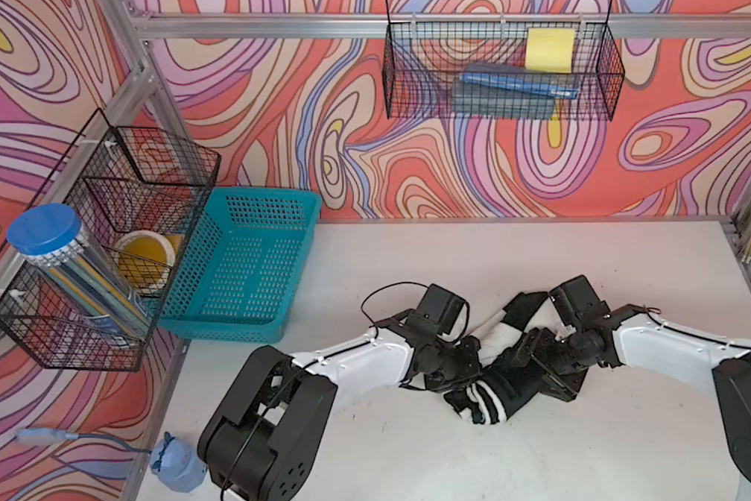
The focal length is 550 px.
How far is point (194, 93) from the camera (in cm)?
101.2
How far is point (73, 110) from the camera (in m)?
0.792
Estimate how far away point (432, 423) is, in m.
0.923
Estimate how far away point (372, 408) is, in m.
0.943
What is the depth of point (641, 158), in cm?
114.7
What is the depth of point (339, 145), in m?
1.118
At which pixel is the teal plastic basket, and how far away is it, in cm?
(238, 276), 112.9 cm
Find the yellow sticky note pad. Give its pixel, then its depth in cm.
(547, 50), 90.9 cm
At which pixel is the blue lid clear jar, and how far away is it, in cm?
(48, 236), 57.4 cm
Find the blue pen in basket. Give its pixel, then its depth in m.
(501, 81), 0.894 m
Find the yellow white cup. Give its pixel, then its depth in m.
(145, 259), 0.715 m
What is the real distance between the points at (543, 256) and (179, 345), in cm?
78.1
